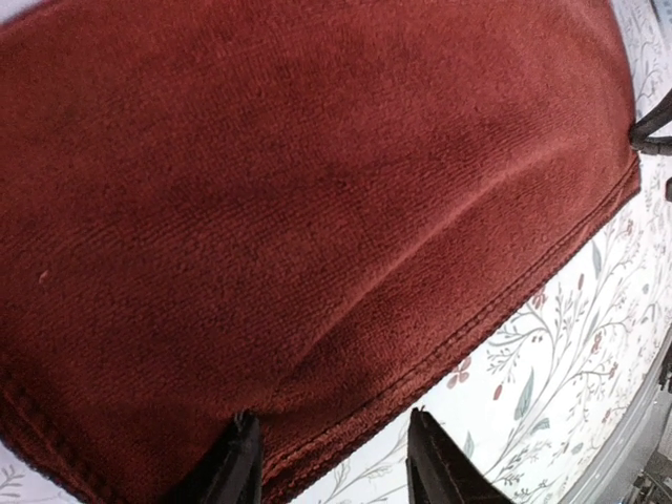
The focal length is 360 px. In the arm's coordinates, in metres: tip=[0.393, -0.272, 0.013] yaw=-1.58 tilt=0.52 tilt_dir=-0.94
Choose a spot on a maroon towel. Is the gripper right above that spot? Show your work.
Maroon towel: pixel (276, 209)
Going straight down, the gripper lands at: (324, 416)
Offset right in the picture: about -0.013 m
Offset up in the picture: about 0.062 m
Picture right, in the arm's axes = (cos(yaw), sin(yaw)) = (cos(-1.58), sin(-1.58)) = (-0.009, -1.000)
Picture up, in the arm's axes = (-sin(yaw), cos(yaw)) = (1.000, -0.009)
Move = offset right * picture right + offset up * picture up = -0.013 * (-0.009, -1.000) + 0.062 * (1.000, -0.009) = (0.062, 0.012) m
Target = tip + move = (0.393, -0.272) + (0.062, 0.012) = (0.455, -0.260) m
Distance to move = sqrt(0.062^2 + 0.012^2) = 0.063 m
Lined up (within 0.02 m)? 0.063 >= 0.02, so no
